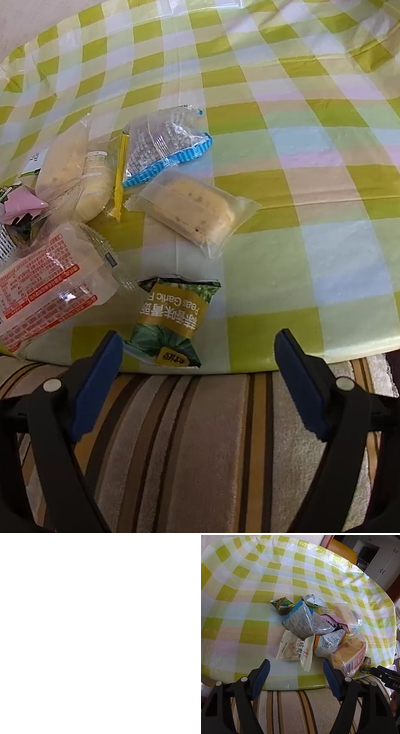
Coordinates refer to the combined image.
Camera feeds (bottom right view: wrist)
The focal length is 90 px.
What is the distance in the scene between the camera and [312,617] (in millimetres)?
164

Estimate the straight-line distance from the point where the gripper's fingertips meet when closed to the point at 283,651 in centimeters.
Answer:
4.9

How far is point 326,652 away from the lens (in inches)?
6.35

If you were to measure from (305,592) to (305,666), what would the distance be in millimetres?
246

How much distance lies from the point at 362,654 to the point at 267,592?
0.29 meters

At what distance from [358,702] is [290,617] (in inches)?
8.49

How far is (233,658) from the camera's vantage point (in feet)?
0.43

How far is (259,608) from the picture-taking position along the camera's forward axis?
20.4 cm

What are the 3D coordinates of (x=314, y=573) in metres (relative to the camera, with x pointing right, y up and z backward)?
(0.069, 0.299, -0.386)

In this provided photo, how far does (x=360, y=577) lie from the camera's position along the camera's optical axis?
45.2cm

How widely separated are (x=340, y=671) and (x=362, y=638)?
21.3 centimetres

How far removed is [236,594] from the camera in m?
0.20

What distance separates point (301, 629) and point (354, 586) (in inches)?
20.20

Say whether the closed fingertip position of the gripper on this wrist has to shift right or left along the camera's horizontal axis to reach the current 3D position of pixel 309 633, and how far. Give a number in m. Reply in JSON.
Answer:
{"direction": "right", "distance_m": 0.021}

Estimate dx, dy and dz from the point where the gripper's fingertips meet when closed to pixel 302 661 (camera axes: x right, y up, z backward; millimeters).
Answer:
(9, -6, -16)

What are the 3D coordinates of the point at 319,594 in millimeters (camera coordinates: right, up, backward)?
(71, 145, -316)

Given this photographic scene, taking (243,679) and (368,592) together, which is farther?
(368,592)

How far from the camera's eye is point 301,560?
0.37 metres

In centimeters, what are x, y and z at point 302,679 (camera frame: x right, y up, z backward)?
(0.4, -8.0, -15.7)

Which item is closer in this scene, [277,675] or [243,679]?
[243,679]

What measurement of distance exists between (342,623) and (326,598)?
18.4 centimetres

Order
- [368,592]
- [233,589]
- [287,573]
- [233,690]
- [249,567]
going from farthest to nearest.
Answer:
[368,592], [287,573], [249,567], [233,589], [233,690]

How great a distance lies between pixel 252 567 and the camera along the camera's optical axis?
0.26m

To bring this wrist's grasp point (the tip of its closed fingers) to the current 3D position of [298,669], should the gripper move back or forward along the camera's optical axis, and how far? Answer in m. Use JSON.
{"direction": "forward", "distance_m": 0.034}

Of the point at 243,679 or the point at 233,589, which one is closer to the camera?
the point at 243,679

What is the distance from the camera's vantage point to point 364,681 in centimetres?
18.4

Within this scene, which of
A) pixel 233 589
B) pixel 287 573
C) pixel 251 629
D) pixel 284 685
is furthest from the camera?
pixel 287 573
